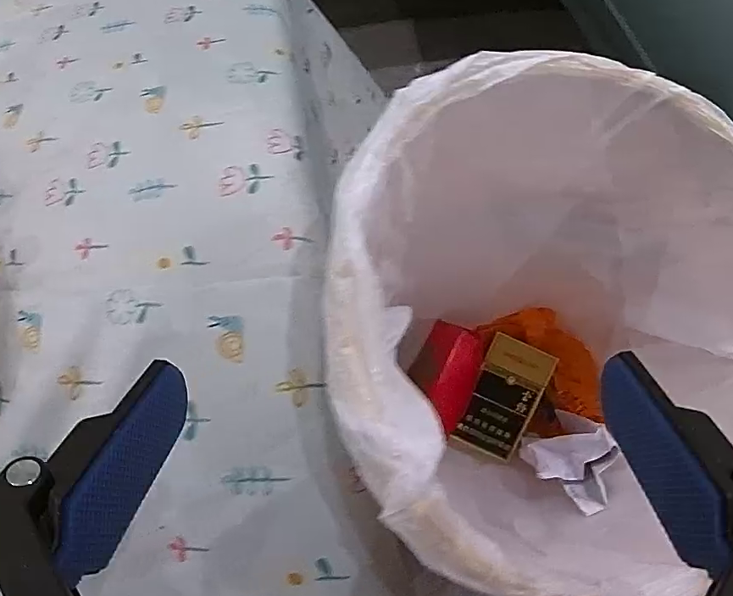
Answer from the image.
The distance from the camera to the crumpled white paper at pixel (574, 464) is 301 mm.
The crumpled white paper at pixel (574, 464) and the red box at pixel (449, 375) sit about 117 mm from each other.
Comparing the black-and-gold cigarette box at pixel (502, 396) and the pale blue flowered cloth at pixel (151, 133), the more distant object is the black-and-gold cigarette box.
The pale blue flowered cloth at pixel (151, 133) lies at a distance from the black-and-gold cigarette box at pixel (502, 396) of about 311 mm.
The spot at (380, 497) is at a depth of 157 mm.
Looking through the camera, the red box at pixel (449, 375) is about 380 mm away.
